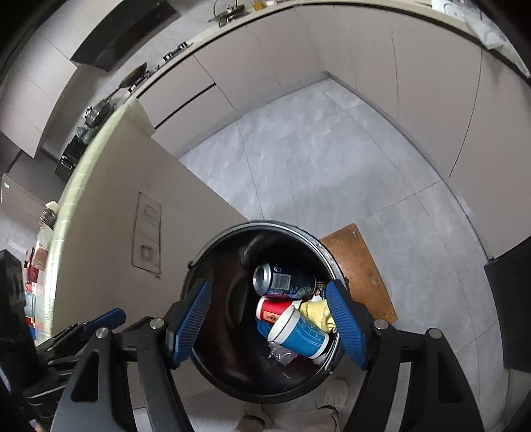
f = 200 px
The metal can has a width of 60 mm.
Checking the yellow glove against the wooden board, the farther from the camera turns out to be the wooden board.
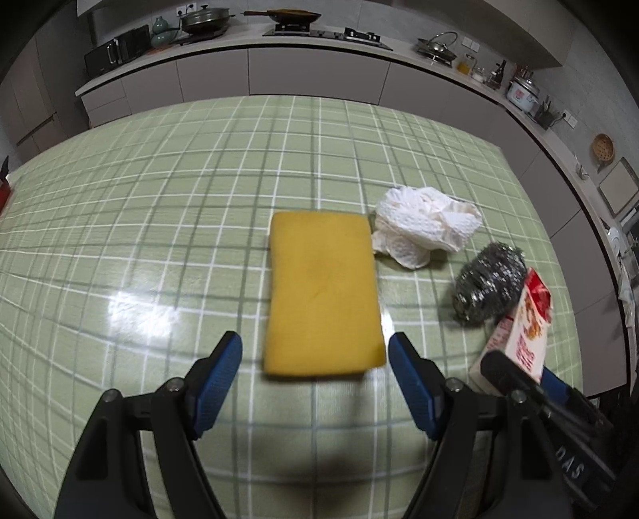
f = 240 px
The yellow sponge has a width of 59 mm.
